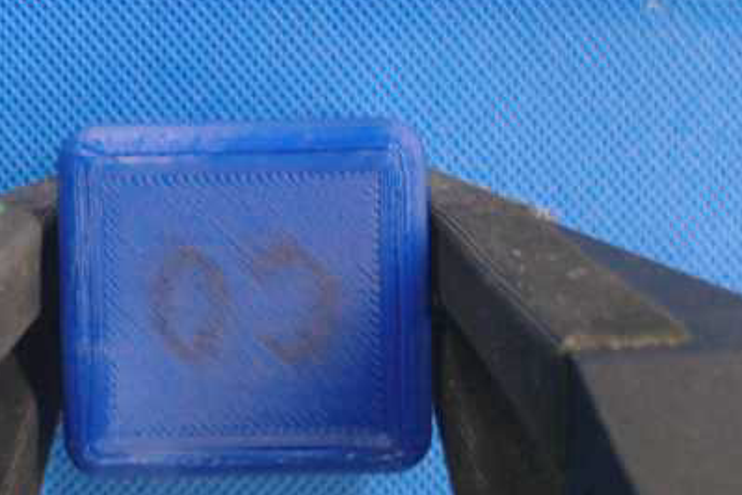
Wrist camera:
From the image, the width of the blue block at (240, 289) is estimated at 4.1 cm.
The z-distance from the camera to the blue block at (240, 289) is 13.3 cm.
